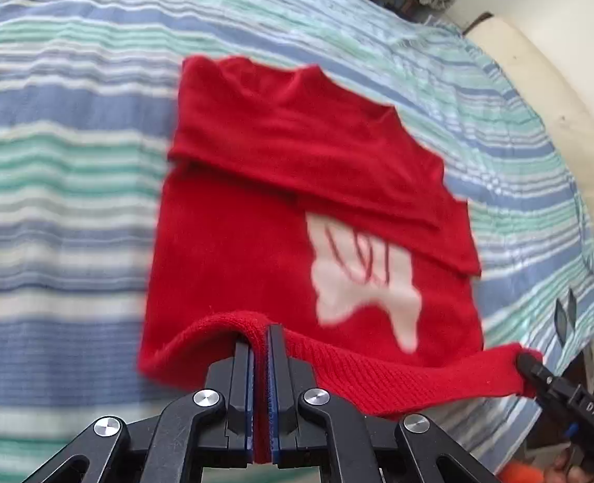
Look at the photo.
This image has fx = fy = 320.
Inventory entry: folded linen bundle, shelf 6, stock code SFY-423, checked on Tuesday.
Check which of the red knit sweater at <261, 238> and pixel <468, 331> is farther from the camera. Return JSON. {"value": "pixel <468, 331>"}
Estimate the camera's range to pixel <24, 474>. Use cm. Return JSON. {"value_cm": 8.3}
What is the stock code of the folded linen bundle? SFY-423
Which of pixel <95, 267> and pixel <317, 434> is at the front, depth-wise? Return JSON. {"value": "pixel <317, 434>"}
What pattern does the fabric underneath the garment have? Wavy-looking stripes
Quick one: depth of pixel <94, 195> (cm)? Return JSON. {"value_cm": 18.3}
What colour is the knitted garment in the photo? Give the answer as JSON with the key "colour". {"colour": "red"}
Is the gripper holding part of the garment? Yes, the gripper has part of the garment between its fingers.
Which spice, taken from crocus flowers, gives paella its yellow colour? Saffron
